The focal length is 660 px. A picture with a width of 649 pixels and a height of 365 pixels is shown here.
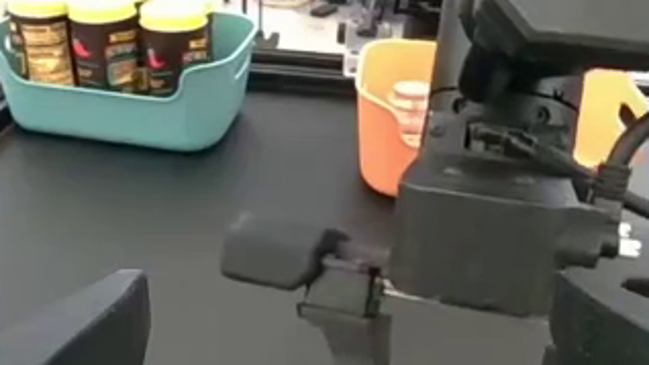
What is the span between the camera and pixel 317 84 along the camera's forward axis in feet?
2.162

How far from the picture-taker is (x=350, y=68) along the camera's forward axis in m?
0.668

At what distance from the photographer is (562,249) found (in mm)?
181

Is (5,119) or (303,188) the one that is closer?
(303,188)

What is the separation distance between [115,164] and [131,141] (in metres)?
0.026

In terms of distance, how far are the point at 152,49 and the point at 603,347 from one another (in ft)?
1.498

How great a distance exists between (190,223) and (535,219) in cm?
30.8

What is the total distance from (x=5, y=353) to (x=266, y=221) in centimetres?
19.0

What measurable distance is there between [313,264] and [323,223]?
0.214 meters

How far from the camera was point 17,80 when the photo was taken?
0.509 metres

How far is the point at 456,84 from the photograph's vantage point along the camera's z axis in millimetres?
243

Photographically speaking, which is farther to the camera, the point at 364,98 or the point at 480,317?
the point at 364,98

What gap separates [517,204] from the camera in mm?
180

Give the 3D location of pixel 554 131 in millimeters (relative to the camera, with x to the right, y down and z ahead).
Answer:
(80, -18, 236)

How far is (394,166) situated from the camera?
472mm

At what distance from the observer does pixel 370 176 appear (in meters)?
0.488

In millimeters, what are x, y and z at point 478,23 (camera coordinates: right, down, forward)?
(43, -44, 188)

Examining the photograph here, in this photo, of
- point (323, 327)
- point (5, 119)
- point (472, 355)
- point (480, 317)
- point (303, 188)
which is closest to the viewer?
point (323, 327)

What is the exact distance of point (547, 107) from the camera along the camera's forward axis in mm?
235

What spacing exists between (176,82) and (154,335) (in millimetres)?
228

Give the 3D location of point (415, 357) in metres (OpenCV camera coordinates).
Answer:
(0.048, 0.095, 0.357)

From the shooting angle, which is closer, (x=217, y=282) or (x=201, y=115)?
(x=217, y=282)

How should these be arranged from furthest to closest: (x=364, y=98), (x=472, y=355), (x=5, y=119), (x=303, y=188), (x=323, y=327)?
(x=5, y=119) → (x=303, y=188) → (x=364, y=98) → (x=472, y=355) → (x=323, y=327)
